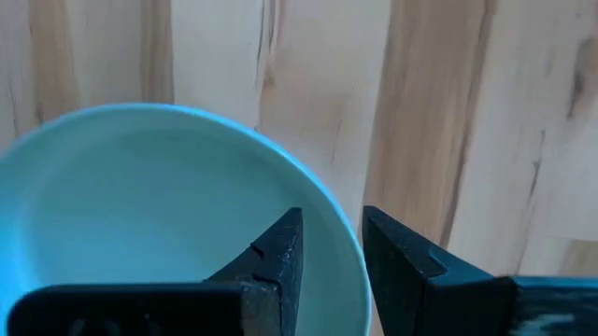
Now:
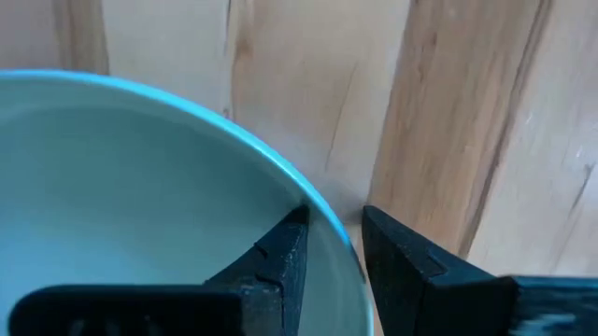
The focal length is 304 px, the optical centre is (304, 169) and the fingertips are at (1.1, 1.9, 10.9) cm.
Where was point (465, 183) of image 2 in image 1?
[440, 177]
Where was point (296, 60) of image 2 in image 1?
[307, 89]
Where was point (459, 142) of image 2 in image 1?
[431, 146]
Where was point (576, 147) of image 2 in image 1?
[524, 150]
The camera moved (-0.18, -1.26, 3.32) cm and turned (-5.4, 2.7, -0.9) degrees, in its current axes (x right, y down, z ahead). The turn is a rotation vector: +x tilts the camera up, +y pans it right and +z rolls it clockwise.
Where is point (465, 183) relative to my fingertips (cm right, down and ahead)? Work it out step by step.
In image 1: (440, 177)
Lens distortion: small
With the camera's turn undone = (440, 177) rotated by (5.4, -2.7, 0.9) degrees = (423, 150)
Disparity in x = 423 − 465 = -42 px
Pixels from centre = 423 − 304 = 119 px
Depth = (focal length × move right − pixels from centre × move ahead) / disparity = (304 × (-0.18) − 119 × 3.32) / (-42) = (-54.72 − 395.08) / (-42) = -449.8 / (-42) = 10.7 cm
Right of the camera = (x − centre x) × depth / focal length = (465 − 304) × 10.7 / 304 = 5.7 cm
Down from the camera = (y − centre y) × depth / focal length = (183 − 169) × 10.7 / 304 = 0.5 cm
Offset = (right, down, depth) − fingertips = (5.7, 0.5, 10.7) − (1.1, 1.9, 10.9) = (4.6, -1.4, -0.2) cm
Between the fingers? maybe
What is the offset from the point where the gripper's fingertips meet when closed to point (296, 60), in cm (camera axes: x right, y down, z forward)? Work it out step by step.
In image 1: (307, 89)
Lens distortion: small
With the camera's turn undone = (307, 89) rotated by (5.4, -2.7, 0.9) degrees = (294, 57)
Disparity in y = 57 − 60 = -3 px, too small to triangulate
Depth by eye ≈ 9.3 cm
Right of the camera = (x − centre x) × depth / focal length = (296 − 304) × 9.3 / 304 = -0.2 cm
Down from the camera = (y − centre y) × depth / focal length = (60 − 169) × 9.3 / 304 = -3.3 cm
Offset = (right, down, depth) − fingertips = (-0.2, -3.3, 9.3) − (1.1, 1.9, 10.9) = (-1.3, -5.2, -1.6) cm
Between the fingers? no
